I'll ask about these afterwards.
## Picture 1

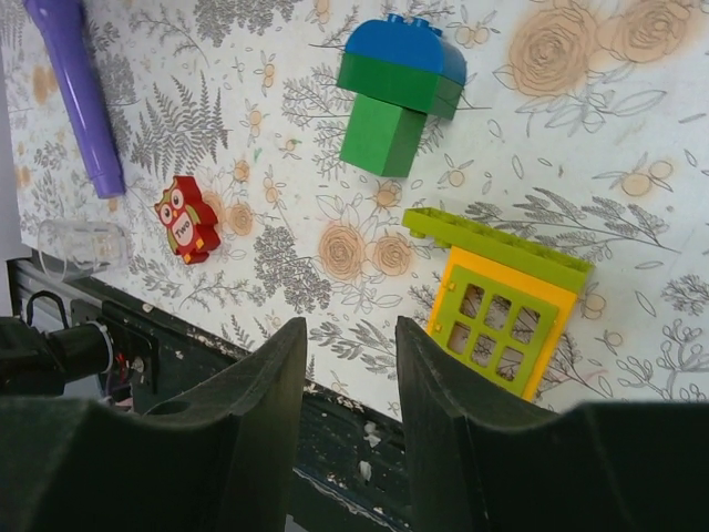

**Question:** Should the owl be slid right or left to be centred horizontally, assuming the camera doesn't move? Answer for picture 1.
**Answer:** right

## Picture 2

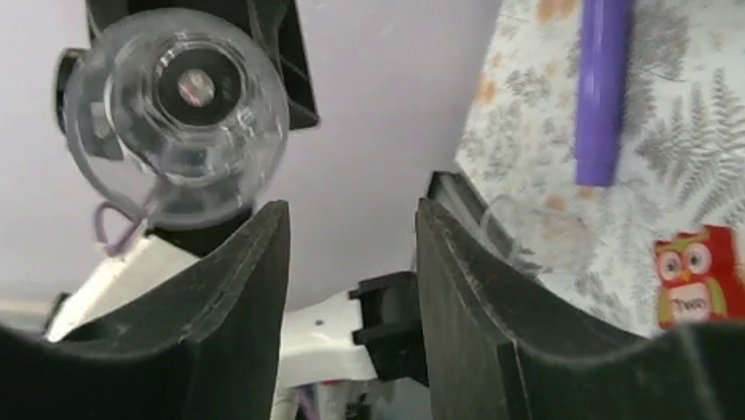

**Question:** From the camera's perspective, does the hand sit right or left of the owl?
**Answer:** left

